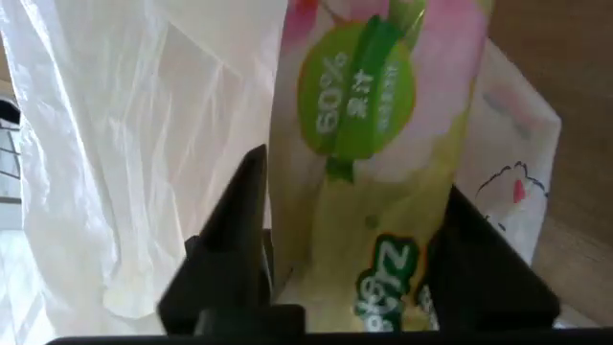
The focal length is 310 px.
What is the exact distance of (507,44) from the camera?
0.222 meters

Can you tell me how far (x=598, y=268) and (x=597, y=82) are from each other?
4.35 inches

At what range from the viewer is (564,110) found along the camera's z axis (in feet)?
0.648

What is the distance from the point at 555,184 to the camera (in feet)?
0.632

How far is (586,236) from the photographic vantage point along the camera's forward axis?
17.8cm

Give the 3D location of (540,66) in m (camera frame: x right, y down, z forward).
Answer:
(0.157, -0.070, 0.208)

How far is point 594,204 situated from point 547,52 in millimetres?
103

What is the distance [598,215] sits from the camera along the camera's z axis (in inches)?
6.99

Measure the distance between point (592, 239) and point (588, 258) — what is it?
0.011 metres

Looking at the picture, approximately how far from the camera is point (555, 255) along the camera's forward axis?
0.184 m

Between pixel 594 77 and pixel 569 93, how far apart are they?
1.5 centimetres

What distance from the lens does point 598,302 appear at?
6.73 inches

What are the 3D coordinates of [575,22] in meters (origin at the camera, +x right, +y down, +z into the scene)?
(0.175, -0.097, 0.204)

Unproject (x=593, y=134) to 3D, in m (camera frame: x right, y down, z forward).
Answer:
(0.172, -0.022, 0.186)

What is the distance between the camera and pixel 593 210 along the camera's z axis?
0.587 ft

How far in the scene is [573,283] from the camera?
0.177 m
